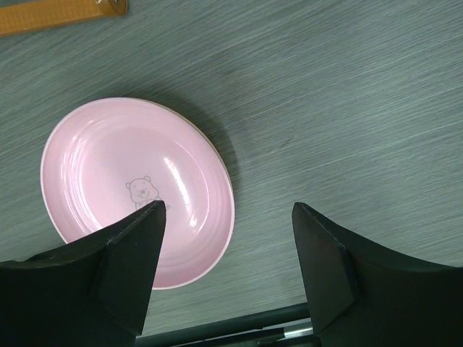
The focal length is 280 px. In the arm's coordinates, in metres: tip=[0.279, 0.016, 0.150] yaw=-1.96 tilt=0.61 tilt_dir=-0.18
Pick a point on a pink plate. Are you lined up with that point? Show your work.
Pink plate: pixel (119, 155)
Where the gripper would land if it went straight down: (249, 154)
Offset right in the picture ≈ -0.126 m
Offset up in the picture ≈ -0.002 m
Picture right, in the arm's axes = (cos(yaw), sin(yaw)) = (cos(-1.96), sin(-1.96)) = (-0.379, -0.925)
Picture up, in the arm's axes = (-sin(yaw), cos(yaw)) = (0.925, -0.379)
Move = offset right × picture right + offset up × picture up = -0.126 × (-0.379, -0.925) + (-0.002) × (0.925, -0.379) = (0.046, 0.117) m
New position = tip + move = (0.279, 0.016) + (0.046, 0.117) = (0.325, 0.133) m
Length of the move = √(0.046² + 0.117²) = 0.126 m
Lined up (within 0.02 m)? 0.126 ≥ 0.02, so no
